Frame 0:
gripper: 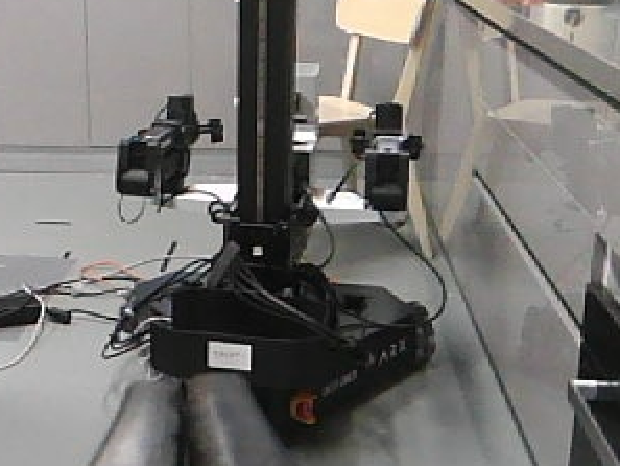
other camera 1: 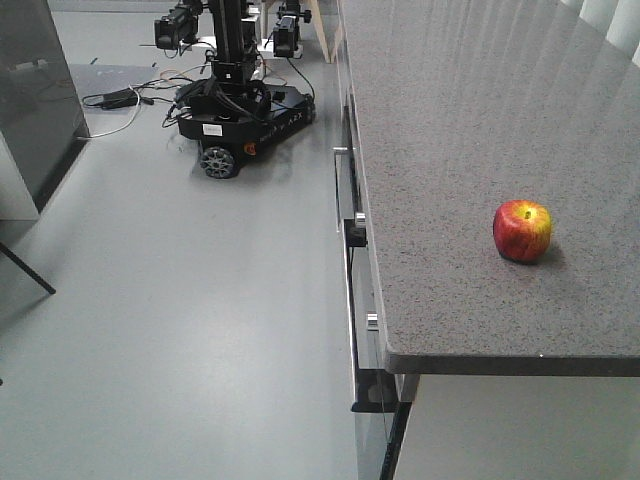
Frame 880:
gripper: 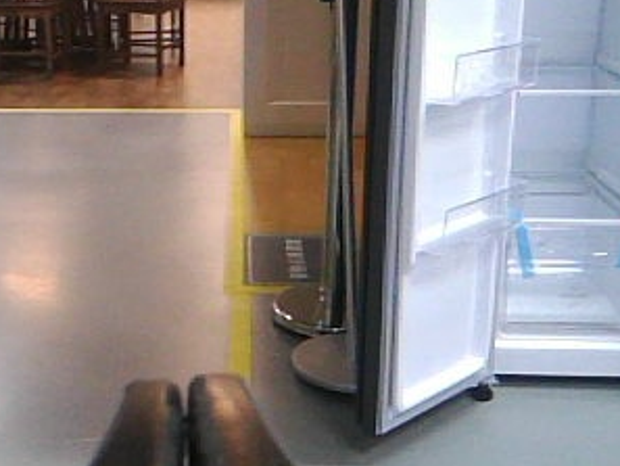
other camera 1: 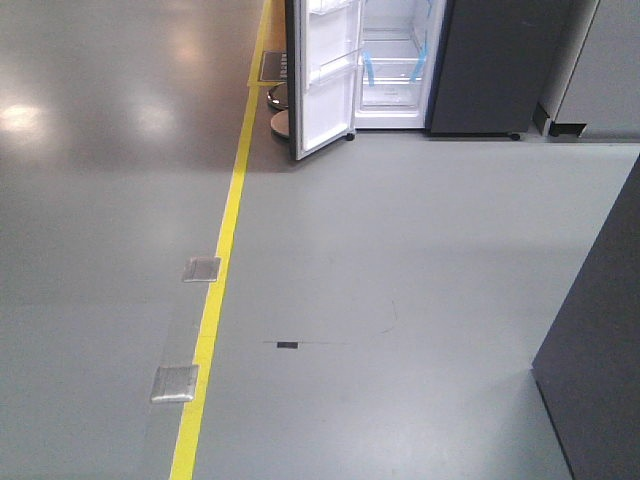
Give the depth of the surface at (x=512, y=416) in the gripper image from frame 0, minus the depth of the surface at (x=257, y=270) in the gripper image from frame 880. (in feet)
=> -2.4 feet
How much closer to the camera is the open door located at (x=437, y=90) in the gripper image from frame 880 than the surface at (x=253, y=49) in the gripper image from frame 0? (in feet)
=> 1.0 feet
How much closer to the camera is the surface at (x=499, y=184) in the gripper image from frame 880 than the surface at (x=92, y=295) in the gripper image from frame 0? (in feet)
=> 2.5 feet
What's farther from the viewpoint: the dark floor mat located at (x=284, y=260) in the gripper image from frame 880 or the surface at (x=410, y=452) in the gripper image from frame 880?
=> The dark floor mat located at (x=284, y=260) in the gripper image from frame 880
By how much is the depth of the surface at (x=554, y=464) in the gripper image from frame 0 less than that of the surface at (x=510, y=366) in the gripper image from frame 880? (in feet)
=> 1.6 feet
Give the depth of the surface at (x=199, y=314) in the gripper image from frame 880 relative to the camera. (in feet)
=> 8.5 feet
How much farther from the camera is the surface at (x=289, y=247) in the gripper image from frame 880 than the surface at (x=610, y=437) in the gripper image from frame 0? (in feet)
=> 5.7 feet
